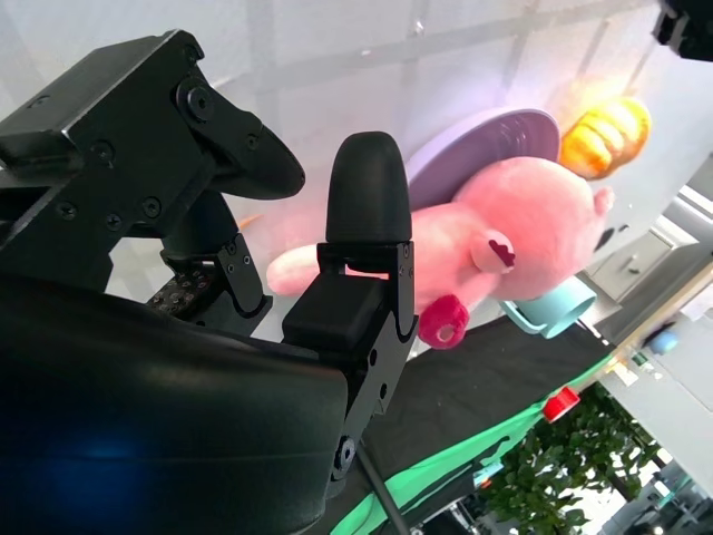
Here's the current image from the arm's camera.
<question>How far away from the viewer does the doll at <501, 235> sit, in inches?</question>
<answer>10.9 inches, roughly.</answer>
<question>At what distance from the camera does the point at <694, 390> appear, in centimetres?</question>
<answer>Maybe 213.1 centimetres.</answer>
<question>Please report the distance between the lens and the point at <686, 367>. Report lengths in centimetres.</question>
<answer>Around 212.5 centimetres.</answer>
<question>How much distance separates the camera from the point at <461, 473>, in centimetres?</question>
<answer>It's 124.6 centimetres away.</answer>
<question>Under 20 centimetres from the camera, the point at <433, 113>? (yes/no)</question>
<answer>no</answer>
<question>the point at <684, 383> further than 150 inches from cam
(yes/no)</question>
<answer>no</answer>
